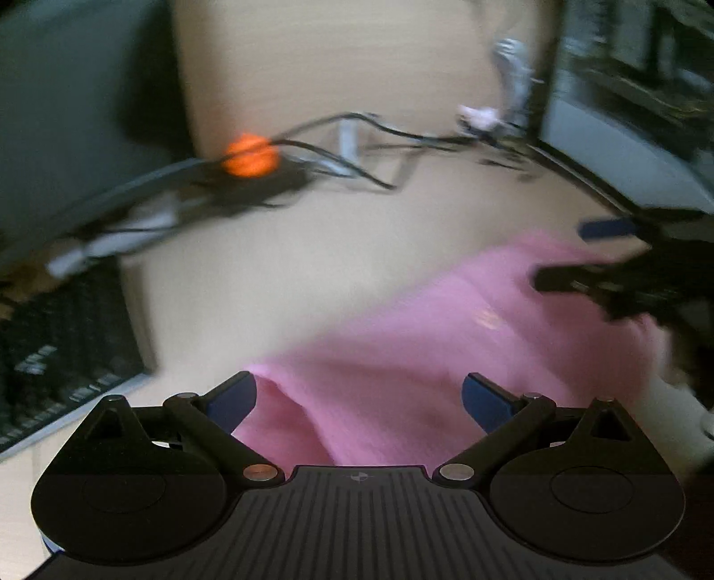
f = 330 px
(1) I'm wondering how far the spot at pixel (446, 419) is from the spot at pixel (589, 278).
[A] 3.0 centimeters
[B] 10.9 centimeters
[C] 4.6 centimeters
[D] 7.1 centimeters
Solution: [B] 10.9 centimeters
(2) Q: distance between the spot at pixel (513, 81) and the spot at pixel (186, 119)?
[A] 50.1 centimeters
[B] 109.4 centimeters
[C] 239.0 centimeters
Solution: [A] 50.1 centimeters
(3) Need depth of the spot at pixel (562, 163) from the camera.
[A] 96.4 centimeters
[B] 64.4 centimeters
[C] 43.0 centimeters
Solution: [C] 43.0 centimeters
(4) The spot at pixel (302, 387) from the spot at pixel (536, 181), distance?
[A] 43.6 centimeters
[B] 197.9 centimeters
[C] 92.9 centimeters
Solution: [A] 43.6 centimeters
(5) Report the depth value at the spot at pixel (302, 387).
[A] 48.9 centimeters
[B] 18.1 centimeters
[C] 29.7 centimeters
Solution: [B] 18.1 centimeters
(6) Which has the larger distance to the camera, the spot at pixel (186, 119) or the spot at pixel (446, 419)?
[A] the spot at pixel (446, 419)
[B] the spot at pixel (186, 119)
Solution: [B] the spot at pixel (186, 119)
